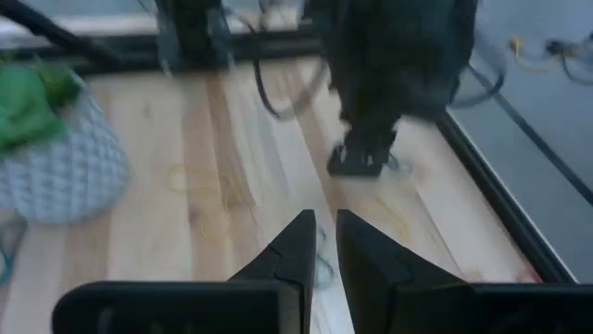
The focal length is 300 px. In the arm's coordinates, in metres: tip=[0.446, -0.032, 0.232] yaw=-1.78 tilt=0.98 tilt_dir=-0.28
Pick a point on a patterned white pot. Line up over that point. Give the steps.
Patterned white pot: at (62, 173)
Going straight down, the gripper lands at: (281, 325)
Error right in the picture ≈ -0.224 m
Error up in the picture ≈ 0.116 m
Picture right, in the arm's axes = (cos(yaw), sin(yaw)) = (cos(-1.78), sin(-1.78)) = (-0.208, -0.978)
Picture up, in the arm's axes = (-sin(yaw), cos(yaw)) = (0.978, -0.208)
Move = error right · picture right + error up · picture up = -0.224 · (-0.208, -0.978) + 0.116 · (0.978, -0.208) = (0.160, 0.195) m
New position = tip + move = (0.446, -0.032) + (0.160, 0.195) = (0.606, 0.163) m
Length of the move = √(0.160² + 0.195²) = 0.252 m
Already lined up (within 0.02 m)? 0.252 ≥ 0.02, so no
